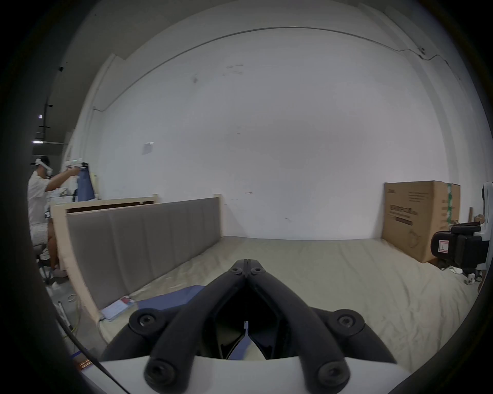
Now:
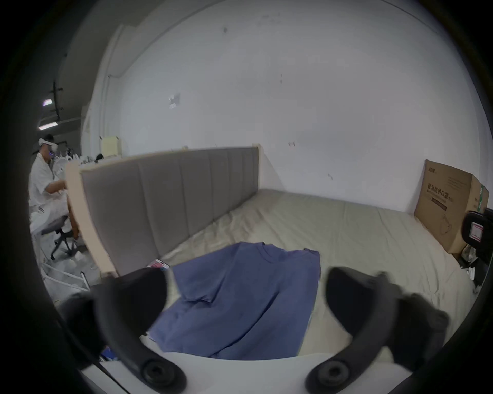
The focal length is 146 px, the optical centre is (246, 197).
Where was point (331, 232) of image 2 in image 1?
[283, 272]
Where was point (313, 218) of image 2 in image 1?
[268, 261]
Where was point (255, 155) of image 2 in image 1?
[216, 205]
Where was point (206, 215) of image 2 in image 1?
[168, 261]
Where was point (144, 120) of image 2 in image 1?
[120, 163]
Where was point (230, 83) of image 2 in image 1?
[196, 136]
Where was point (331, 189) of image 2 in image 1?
[291, 231]
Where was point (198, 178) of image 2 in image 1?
[159, 229]
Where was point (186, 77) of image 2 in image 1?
[160, 127]
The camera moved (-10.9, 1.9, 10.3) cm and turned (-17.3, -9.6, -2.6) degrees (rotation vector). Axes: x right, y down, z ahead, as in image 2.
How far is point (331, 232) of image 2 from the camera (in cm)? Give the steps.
Match in image 1: (283, 272)
Lens distortion: too large to triangulate
Depth by eye: about 59.3 cm
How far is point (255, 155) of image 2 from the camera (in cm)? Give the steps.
Match in image 1: (216, 205)
Lens distortion: small
Without the rotation = (216, 205) rotated by (17.3, 9.6, 2.6) degrees = (241, 160)
Shift in x = 241 - 255 = -14 px
Pixels from centre = 241 - 246 = -5 px
Depth = (focal length * move right - pixels from centre * move ahead) / shift = (146 * (-10.9) - (-5) * 10.3) / (-14) = (-1591.4 - (-51.5)) / (-14) = -1539.9 / (-14) = 110.0 cm
